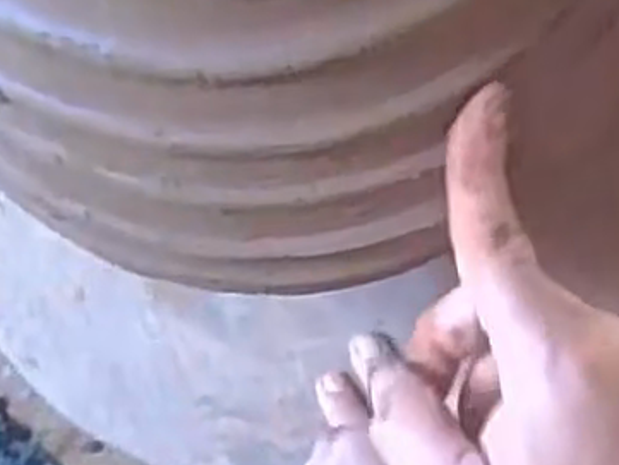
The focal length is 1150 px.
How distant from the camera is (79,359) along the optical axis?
22.57 inches

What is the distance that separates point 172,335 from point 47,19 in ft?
0.924

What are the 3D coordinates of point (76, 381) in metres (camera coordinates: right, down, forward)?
(-0.111, 0.073, 0.572)

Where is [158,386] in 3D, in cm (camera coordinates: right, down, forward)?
(-7.2, 7.5, 56.8)

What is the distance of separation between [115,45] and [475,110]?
101mm

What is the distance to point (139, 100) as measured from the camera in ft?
1.051

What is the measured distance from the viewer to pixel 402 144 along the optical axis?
34.3 centimetres

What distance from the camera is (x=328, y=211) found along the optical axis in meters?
0.356

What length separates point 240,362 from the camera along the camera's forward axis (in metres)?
0.566

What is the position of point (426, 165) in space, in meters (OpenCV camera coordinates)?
(0.036, -0.020, 0.348)

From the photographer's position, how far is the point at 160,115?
323mm

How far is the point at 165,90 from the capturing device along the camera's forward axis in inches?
12.40

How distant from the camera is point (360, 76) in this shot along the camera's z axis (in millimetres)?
317

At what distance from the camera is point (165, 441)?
56.0cm
